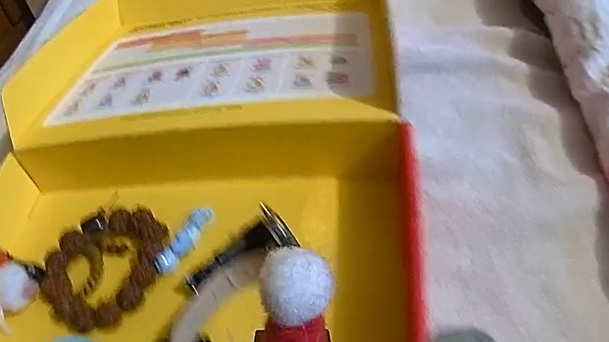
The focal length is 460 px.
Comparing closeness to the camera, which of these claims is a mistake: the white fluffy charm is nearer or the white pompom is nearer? the white fluffy charm is nearer
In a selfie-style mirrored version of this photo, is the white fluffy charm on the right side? yes
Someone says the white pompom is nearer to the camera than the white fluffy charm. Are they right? yes
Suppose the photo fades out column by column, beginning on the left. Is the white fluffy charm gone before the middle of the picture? yes
